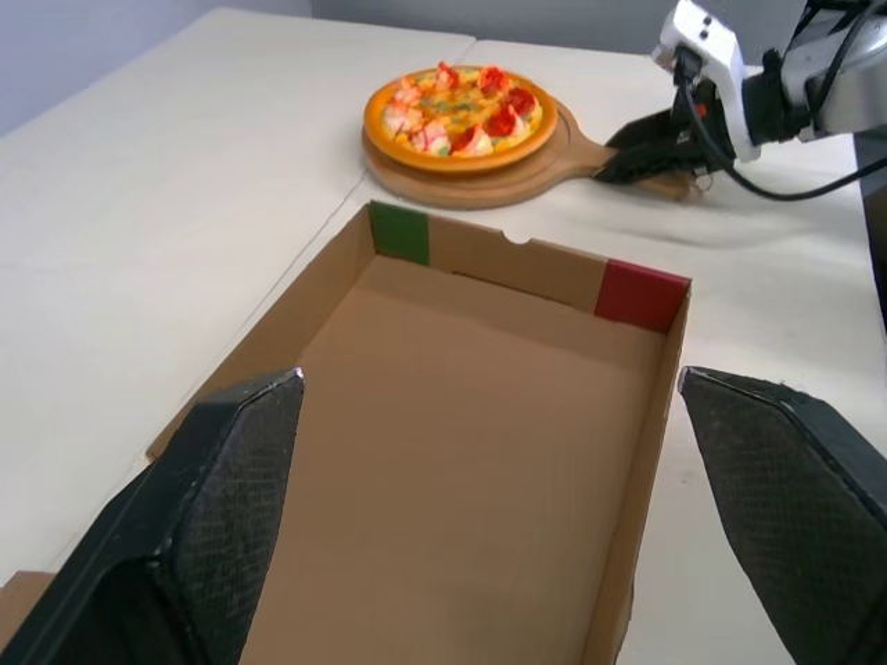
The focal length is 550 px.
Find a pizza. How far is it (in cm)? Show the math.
Position in the image: (445, 111)
Opposite edges: (384, 105), (543, 118)
Size in pixels = √((543 - 384)² + (118 - 105)²) = 160 px
True size ≈ 13.4 cm
Distance from the camera = focal length × true size / size in pixels = 550 × 13.4 / 160 = 46.1 cm
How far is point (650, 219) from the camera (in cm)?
41.7
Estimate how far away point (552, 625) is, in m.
0.235
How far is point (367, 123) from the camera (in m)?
0.458
